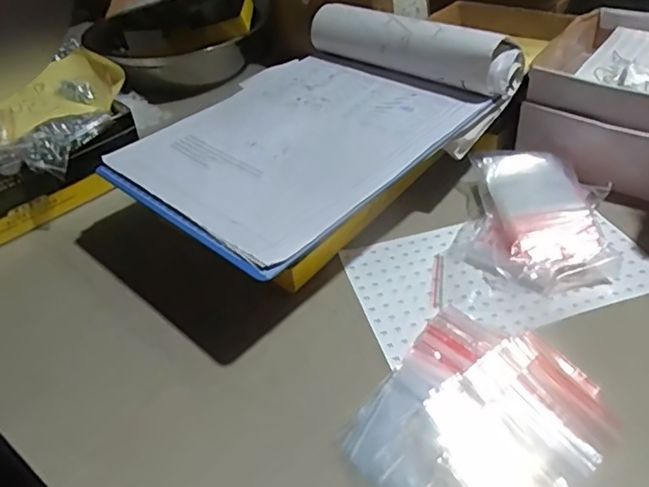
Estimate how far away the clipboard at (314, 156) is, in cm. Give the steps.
Opposite edges: (203, 243), (499, 33)
Physical span ≈ 31.4 cm
Span in pixels = sqrt((499 - 203)^2 + (243 - 33)^2) = 363 px
Focal length ≈ 560 px
Depth = focal length * physical span / span in pixels = 560 * 31.4 / 363 = 48.4 cm
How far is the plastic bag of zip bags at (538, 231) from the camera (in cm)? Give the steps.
Opposite edges: (455, 254), (618, 256)
Physical span ≈ 13.9 cm
Span in pixels = sqrt((618 - 455)^2 + (256 - 254)^2) = 163 px
Depth = focal length * physical span / span in pixels = 560 * 13.9 / 163 = 47.8 cm
